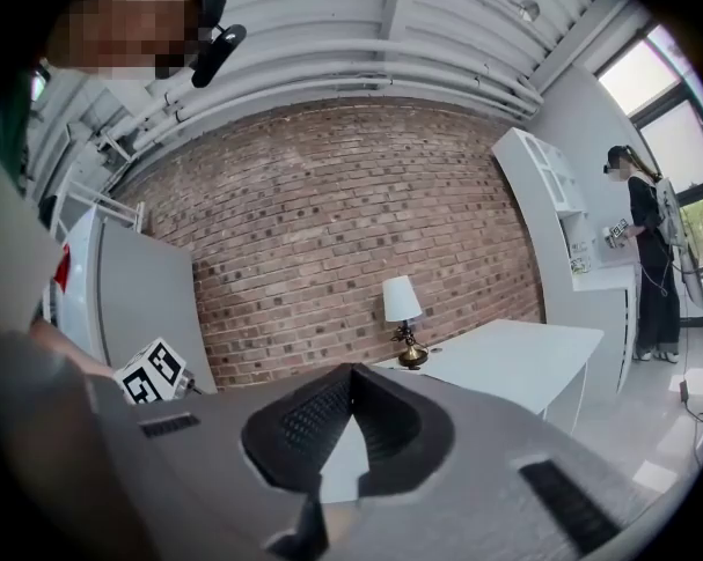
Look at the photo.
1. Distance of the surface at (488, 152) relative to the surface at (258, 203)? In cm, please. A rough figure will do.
Roughly 172 centimeters.
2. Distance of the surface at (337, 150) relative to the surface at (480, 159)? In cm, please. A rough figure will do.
Roughly 106 centimeters.
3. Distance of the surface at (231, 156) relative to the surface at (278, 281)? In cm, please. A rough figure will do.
Roughly 91 centimeters.
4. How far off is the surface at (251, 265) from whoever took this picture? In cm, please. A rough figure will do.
About 80 centimeters from the camera.
